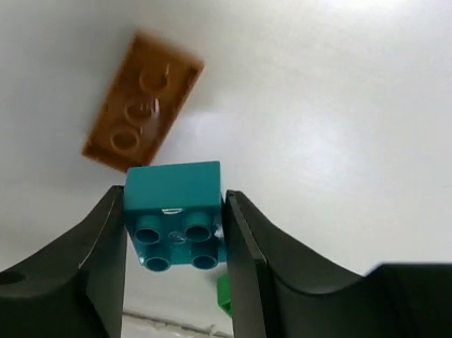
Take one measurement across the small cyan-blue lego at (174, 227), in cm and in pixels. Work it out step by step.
True size ≈ 3.3 cm
Opposite edges: (170, 165), (177, 265)
Size in pixels = √((177 − 170)² + (265 − 165)²) = 100 px
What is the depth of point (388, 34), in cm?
18.5
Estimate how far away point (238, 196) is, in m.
0.13
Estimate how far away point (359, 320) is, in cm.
4.4
